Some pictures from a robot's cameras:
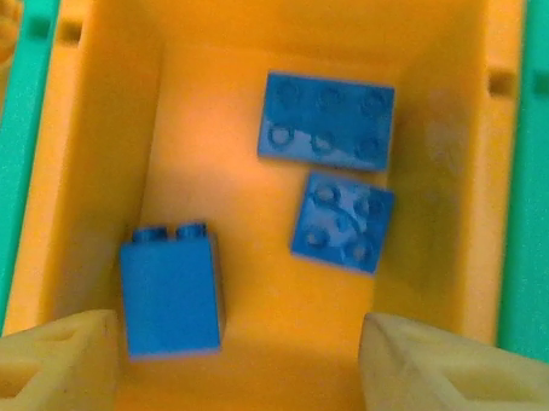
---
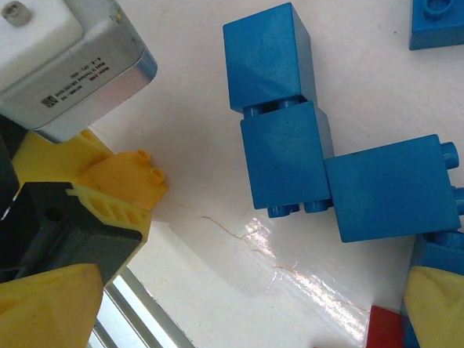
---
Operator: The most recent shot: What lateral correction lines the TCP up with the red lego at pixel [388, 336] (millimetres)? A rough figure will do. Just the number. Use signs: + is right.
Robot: +50
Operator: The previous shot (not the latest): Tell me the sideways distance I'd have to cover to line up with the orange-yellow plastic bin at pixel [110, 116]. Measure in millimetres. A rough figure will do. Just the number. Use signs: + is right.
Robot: -40
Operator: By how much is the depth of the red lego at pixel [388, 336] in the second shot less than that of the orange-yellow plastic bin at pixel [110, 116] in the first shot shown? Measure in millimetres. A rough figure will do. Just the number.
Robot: 34
